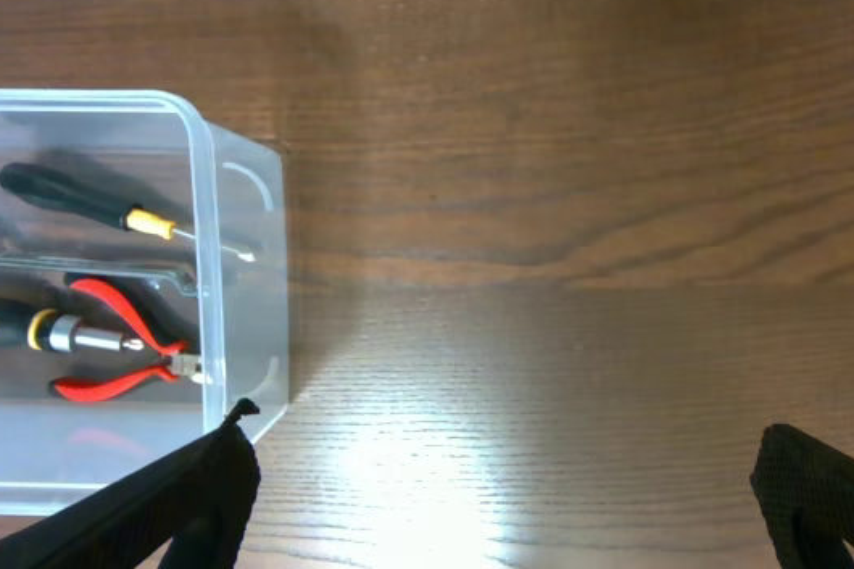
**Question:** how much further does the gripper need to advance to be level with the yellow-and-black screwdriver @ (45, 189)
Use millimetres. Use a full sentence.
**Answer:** Projected onto the approach axis, the distance from the fingertips to the yellow-and-black screwdriver @ (45, 189) comes to 232 mm.

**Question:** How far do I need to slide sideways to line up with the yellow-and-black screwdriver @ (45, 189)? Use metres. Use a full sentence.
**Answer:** Seen from the wrist camera, the yellow-and-black screwdriver @ (45, 189) is offset from the fingertips by 0.277 m left.

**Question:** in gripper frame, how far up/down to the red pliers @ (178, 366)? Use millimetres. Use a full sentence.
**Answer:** The TCP, moving up or down in the tool frame to center on the red pliers @ (178, 366), needs to go 110 mm down.

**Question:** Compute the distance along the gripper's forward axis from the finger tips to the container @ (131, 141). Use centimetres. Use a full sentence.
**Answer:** The approach-axis offset between the TCP and the container @ (131, 141) is 24.6 cm.

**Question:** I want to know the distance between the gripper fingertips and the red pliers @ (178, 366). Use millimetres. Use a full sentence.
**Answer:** The gap between the jaw tips and the red pliers @ (178, 366) is about 296 mm.

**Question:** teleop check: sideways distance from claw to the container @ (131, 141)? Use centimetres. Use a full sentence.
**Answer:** Relative to the jaws, the side-to-side position of the container @ (131, 141) is 22.6 cm left.

